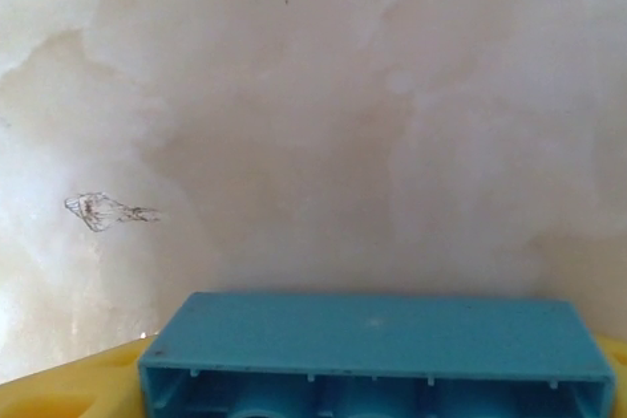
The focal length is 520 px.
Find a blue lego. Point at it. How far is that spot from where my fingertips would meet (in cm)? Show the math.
Where the fingertips would meet: at (377, 360), depth ≈ 9.3 cm
Blue lego: at (373, 370), depth ≈ 7.0 cm
Forward = object depth - fingertip depth = 7.0 - 9.3 = -2.3 cm
Right of the fingertips ≈ -0.1 cm
Down from the fingertips ≈ -0.8 cm
Total distance = sqrt(forward^2 + right^2 + down^2) = sqrt((-2.3)^2 + (-0.1)^2 + (-0.8)^2) = 2.4 cm
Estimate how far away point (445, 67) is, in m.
0.08
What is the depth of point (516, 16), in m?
0.08
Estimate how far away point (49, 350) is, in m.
0.10
